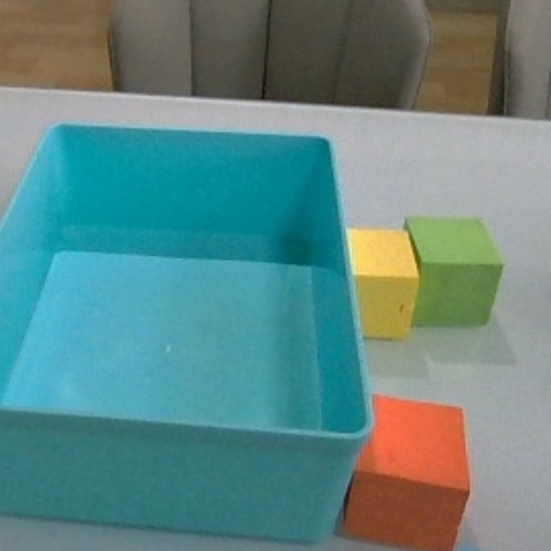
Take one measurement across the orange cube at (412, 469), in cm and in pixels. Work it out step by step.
Physical span ~ 7.9 cm
Edge pixels: (397, 545), (426, 404)
Span in the image = sqrt((426 - 397)**2 + (545 - 404)**2) = 144 px
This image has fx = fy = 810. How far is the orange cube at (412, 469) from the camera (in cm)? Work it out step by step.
Distance = focal length * physical span / span in the image = 810 * 7.9 / 144 = 44.4 cm
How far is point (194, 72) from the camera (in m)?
1.077
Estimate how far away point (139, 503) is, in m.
0.446
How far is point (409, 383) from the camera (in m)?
0.564
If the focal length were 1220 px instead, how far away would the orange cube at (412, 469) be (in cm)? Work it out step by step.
Distance = focal length * physical span / span in the image = 1220 * 7.9 / 144 = 66.9 cm
